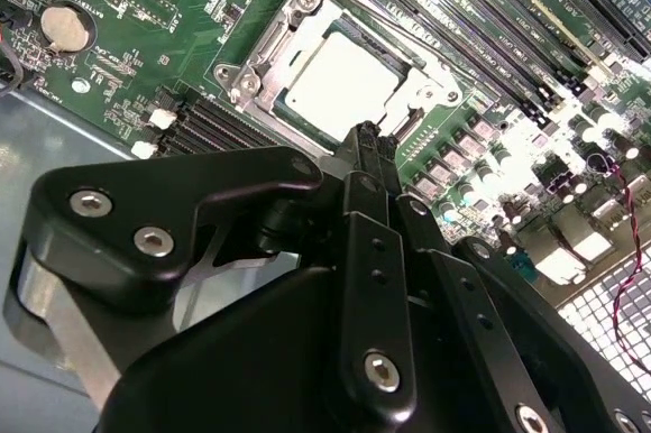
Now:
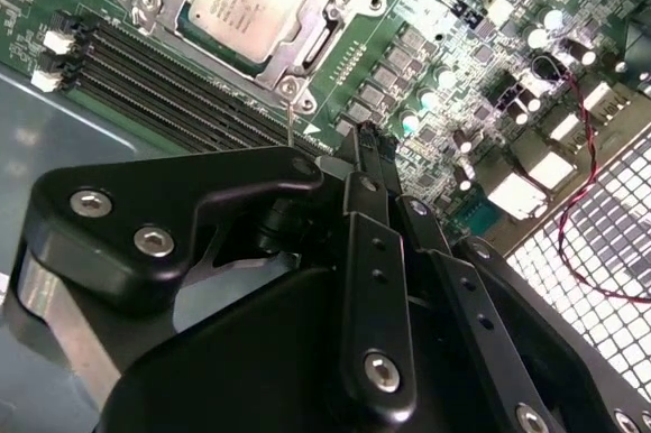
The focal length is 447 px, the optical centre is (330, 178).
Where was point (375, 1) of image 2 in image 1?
[452, 94]
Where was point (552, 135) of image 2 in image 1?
[592, 211]
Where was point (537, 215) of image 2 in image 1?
[575, 283]
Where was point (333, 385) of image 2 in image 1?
on the gripper
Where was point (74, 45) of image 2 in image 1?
[176, 121]
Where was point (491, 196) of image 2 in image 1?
[538, 266]
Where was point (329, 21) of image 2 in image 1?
[411, 110]
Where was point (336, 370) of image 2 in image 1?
on the gripper
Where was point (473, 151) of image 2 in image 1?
[520, 221]
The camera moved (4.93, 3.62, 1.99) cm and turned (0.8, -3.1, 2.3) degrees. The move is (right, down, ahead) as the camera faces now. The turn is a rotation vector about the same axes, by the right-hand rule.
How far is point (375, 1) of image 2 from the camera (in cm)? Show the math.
Match in image 1: (452, 94)
Lens distortion: small
Corrected for the turn = (452, 94) rotated by (-0.8, 3.1, -2.3) degrees = (475, 94)
Disparity in x = 475 - 375 = 100 px
Pixels from centre = 475 - 330 = 145 px
Depth = (focal length * move right - pixels from centre * move ahead) / disparity = (447 * 4.93 - 145 * 1.99) / 100 = (2203.71 - 288.55) / 100 = 1915.16 / 100 = 19.2 cm
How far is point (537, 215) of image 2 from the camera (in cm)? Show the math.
Match in image 1: (575, 283)
Lens distortion: small
Corrected for the turn = (575, 283) rotated by (-0.8, 3.1, -2.3) degrees = (613, 282)
Disparity in x = 613 - 537 = 76 px
Pixels from centre = 613 - 330 = 283 px
Depth = (focal length * move right - pixels from centre * move ahead) / disparity = (447 * 4.93 - 283 * 1.99) / 76 = (2203.71 - 563.17) / 76 = 1640.54 / 76 = 21.6 cm
